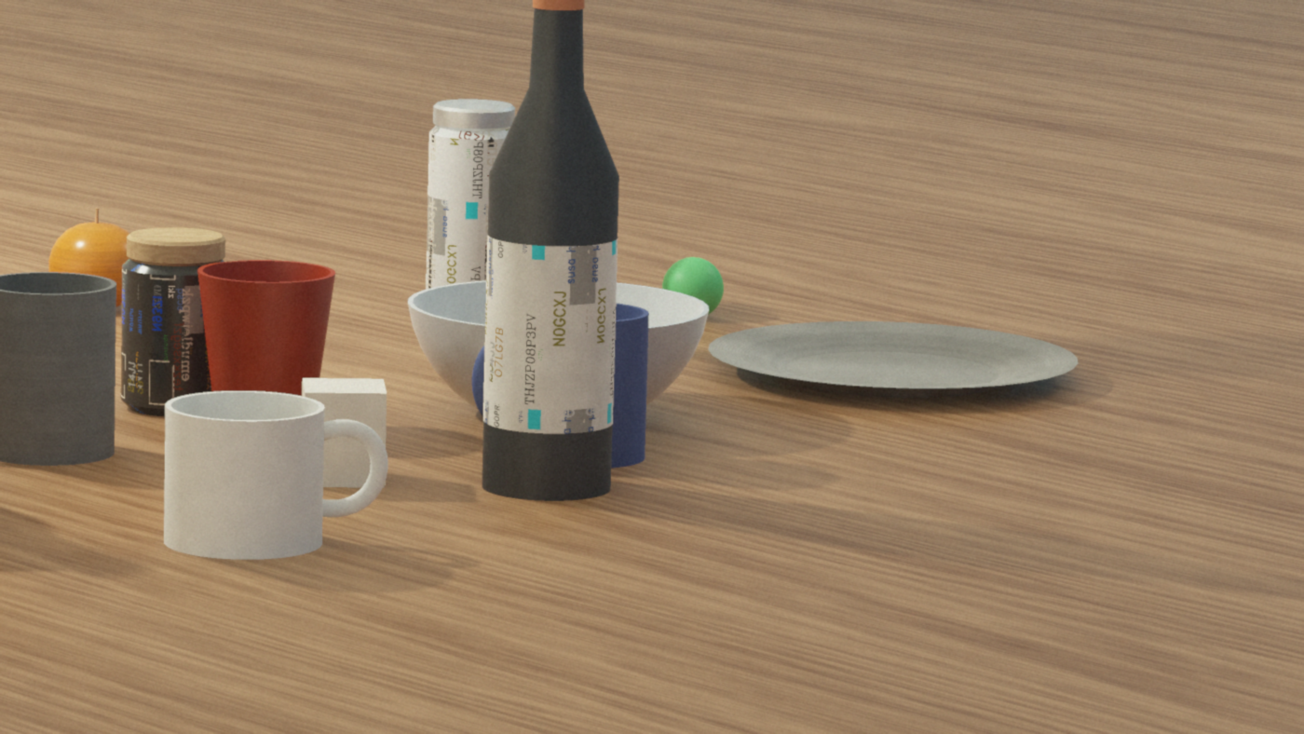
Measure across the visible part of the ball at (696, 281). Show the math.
True size: about 4.1 cm
Opposite edges: (670, 266), (721, 295)
Apparent size = sqrt((721 - 670)^2 + (295 - 266)^2) = 59 px
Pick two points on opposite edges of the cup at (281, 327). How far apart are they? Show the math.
True size: about 7.4 cm
Opposite edges: (204, 323), (326, 330)
Apparent size = sqrt((326 - 204)^2 + (330 - 323)^2) = 122 px
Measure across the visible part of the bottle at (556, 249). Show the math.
True size: about 7.5 cm
Opposite edges: (487, 248), (616, 251)
Apparent size = sqrt((616 - 487)^2 + (251 - 248)^2) = 129 px
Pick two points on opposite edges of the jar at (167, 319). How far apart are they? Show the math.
True size: about 11.8 cm
Opposite edges: (158, 416), (176, 228)
Apparent size = sqrt((176 - 158)^2 + (416 - 228)^2) = 189 px
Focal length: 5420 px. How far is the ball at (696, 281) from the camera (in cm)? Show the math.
Depth = focal length * true size / apparent size = 5420 * 4.1 / 59 = 376.6 cm
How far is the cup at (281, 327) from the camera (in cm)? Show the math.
Depth = focal length * true size / apparent size = 5420 * 7.4 / 122 = 328.8 cm
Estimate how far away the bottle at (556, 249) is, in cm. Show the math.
Depth = focal length * true size / apparent size = 5420 * 7.5 / 129 = 315.1 cm
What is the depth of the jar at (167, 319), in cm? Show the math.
Depth = focal length * true size / apparent size = 5420 * 11.8 / 189 = 338.4 cm
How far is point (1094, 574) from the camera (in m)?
3.001
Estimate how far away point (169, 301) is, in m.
3.349
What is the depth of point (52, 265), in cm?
371.8
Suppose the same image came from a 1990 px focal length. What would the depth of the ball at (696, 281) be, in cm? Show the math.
Depth = focal length * true size / apparent size = 1990 * 4.1 / 59 = 138.3 cm
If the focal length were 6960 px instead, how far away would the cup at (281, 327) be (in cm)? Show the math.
Depth = focal length * true size / apparent size = 6960 * 7.4 / 122 = 422.2 cm
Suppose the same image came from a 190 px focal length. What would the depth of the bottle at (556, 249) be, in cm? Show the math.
Depth = focal length * true size / apparent size = 190 * 7.5 / 129 = 11.0 cm
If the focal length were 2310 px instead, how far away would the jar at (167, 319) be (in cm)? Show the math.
Depth = focal length * true size / apparent size = 2310 * 11.8 / 189 = 144.2 cm
